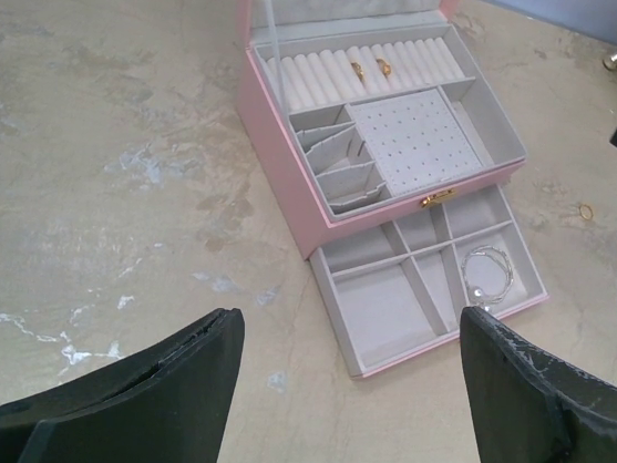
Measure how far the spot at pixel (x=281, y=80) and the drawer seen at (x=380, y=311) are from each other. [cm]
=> Looks like 21.8 centimeters.
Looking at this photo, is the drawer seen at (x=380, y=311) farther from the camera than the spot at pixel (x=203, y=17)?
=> no
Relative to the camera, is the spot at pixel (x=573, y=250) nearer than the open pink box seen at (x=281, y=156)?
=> no
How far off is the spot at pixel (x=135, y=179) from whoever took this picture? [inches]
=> The camera is 16.7 inches from the spot at pixel (x=135, y=179).
